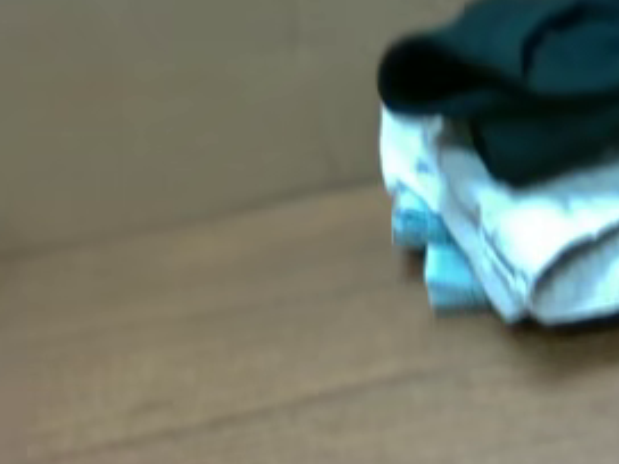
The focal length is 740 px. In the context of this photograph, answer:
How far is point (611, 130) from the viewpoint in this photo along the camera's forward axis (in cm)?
34.8

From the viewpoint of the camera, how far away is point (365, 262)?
0.53 meters

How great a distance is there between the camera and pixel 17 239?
28.41 inches

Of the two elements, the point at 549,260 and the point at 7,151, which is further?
the point at 7,151

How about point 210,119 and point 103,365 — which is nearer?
point 103,365

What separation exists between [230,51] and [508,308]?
32.7cm

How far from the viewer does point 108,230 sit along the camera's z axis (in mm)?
703

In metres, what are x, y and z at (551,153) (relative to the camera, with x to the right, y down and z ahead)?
(0.119, -0.039, 0.361)

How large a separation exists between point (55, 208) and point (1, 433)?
0.886 feet

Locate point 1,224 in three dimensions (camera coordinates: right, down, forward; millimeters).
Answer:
(-297, -9, 714)

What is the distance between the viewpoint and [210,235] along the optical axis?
646 millimetres

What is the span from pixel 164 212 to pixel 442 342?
13.41 inches

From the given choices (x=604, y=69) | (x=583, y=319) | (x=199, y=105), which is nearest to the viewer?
(x=604, y=69)

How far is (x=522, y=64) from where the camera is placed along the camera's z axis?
0.35m

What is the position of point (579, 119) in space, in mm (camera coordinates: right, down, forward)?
(128, -54, 347)

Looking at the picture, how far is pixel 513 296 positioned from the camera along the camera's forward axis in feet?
1.23

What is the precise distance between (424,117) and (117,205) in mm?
393

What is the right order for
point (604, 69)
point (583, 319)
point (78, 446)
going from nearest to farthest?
point (604, 69), point (583, 319), point (78, 446)

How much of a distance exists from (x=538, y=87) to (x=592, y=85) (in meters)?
0.02

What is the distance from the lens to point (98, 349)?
0.53 m

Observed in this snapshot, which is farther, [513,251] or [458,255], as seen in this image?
[458,255]

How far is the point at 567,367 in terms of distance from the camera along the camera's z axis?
0.38 meters

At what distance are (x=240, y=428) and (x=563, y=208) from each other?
208 millimetres
